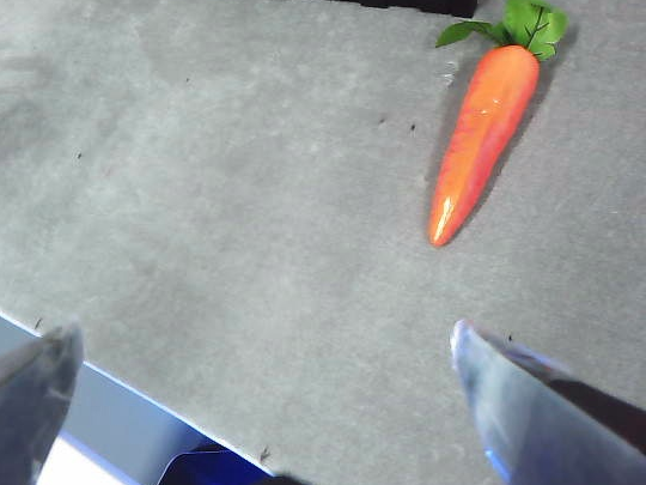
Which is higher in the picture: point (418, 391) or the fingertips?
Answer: The fingertips are higher in the picture.
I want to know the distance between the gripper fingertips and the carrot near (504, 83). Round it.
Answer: Around 28 cm to the carrot near (504, 83).
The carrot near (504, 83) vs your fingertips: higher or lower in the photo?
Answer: The carrot near (504, 83) is higher in the photo.
